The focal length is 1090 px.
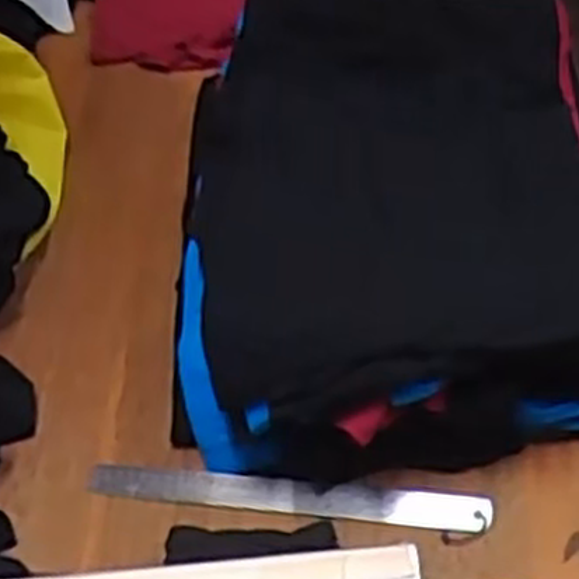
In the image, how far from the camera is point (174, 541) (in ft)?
2.703

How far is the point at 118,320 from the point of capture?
101.7 centimetres

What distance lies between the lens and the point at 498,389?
0.801 m

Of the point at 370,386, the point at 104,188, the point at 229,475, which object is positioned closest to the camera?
the point at 370,386

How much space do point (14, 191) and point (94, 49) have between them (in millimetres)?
295

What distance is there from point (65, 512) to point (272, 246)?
0.270 meters

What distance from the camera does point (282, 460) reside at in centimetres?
85.2

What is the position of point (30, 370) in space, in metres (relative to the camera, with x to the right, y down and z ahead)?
(-0.226, 0.073, 0.992)

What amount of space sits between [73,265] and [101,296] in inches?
2.15

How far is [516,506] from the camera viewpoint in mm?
818

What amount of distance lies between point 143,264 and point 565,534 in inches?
19.75

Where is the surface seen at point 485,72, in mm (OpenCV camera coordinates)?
(194, -214, 1076)

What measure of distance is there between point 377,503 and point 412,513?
0.095 feet

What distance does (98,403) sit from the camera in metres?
0.952

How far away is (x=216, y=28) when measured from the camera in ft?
4.290

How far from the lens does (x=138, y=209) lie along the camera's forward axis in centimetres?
115.6

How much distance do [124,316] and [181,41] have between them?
44.0 centimetres

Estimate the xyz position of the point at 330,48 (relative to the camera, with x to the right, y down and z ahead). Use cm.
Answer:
(4.1, -23.3, 108.0)

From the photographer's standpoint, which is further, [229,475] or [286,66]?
[286,66]

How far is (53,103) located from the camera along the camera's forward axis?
1201 mm

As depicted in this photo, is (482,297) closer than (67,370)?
Yes

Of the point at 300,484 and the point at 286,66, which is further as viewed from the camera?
the point at 286,66

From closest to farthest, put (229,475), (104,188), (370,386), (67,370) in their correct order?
(370,386) → (229,475) → (67,370) → (104,188)
